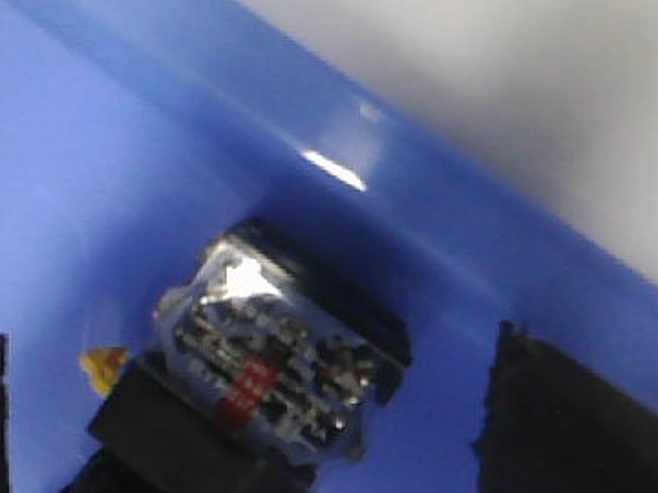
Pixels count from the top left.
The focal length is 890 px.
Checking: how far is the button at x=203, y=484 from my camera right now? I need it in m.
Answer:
0.136 metres.
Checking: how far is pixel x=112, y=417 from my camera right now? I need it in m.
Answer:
0.135 metres.
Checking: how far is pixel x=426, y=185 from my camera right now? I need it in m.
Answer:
0.128 metres.
